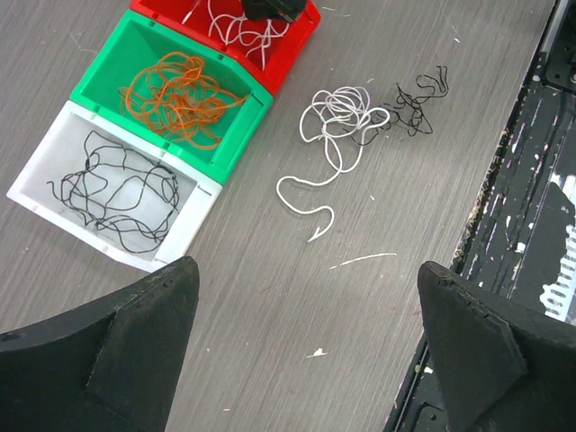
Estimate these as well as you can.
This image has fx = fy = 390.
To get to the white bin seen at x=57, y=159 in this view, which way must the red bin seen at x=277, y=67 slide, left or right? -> left
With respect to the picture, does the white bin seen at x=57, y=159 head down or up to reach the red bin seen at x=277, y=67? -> up
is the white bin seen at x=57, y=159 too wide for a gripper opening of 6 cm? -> yep
